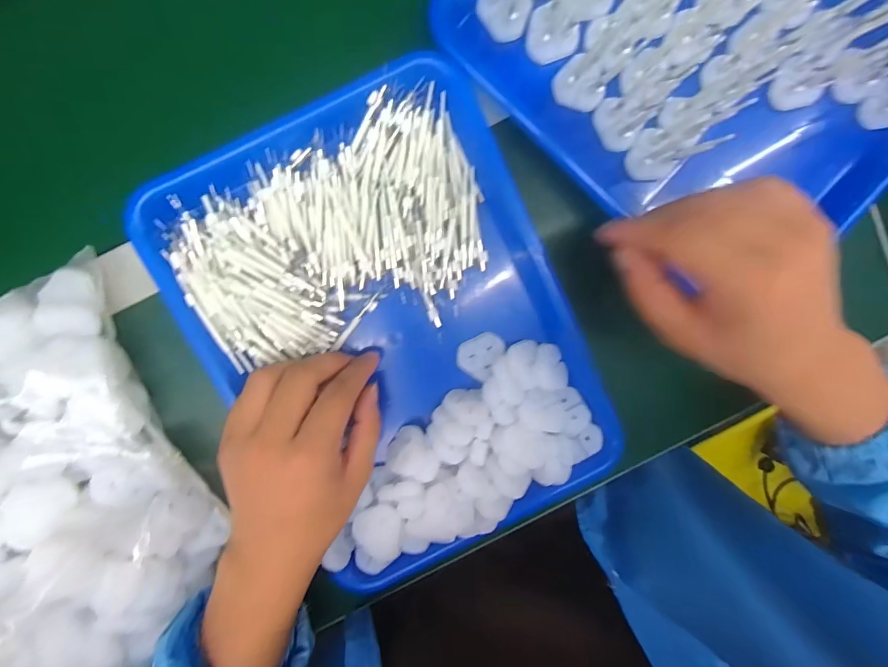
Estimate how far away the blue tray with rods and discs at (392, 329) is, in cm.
31.1
